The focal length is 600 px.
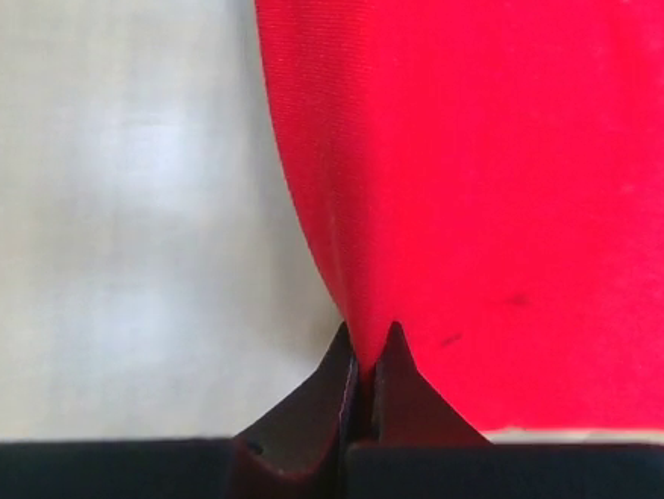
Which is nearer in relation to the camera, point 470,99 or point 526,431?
point 470,99

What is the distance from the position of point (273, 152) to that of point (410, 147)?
39 millimetres

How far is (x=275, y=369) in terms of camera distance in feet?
0.61

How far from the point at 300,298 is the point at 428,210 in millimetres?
48

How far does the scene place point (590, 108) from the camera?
0.16 m

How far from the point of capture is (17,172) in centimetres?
17.1

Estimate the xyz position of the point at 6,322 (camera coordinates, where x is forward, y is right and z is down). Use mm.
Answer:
(182, -93, 21)

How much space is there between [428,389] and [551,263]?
0.289ft

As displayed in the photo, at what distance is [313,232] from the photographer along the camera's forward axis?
165 millimetres

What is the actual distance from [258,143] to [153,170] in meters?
0.03

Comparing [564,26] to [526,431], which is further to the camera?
[526,431]

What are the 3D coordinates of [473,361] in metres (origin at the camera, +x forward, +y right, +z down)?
(0.178, 0.043, 0.034)

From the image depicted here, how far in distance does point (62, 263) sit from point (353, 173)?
0.09 meters

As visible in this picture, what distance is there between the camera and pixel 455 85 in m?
0.15

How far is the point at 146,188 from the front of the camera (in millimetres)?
172

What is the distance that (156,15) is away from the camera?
0.527ft

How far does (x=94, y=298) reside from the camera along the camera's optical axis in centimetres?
18.0

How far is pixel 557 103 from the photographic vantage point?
0.16 meters

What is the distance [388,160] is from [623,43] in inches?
2.76

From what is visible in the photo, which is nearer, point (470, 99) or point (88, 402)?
point (470, 99)

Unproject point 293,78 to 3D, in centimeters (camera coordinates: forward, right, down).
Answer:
(15.2, -0.9, -4.3)
